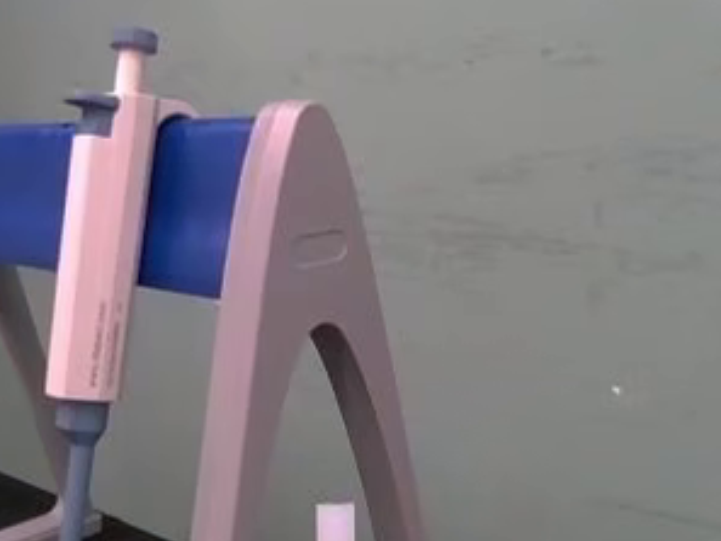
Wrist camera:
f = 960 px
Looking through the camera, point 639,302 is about 67.6 cm away.
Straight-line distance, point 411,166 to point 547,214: 12.1 cm.
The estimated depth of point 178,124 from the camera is 37.4 cm.
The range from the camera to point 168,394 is 96.6 cm.
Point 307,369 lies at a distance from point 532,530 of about 23.4 cm.
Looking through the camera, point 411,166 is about 76.9 cm away.
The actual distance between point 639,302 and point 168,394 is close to 49.6 cm.
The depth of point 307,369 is 84.7 cm.
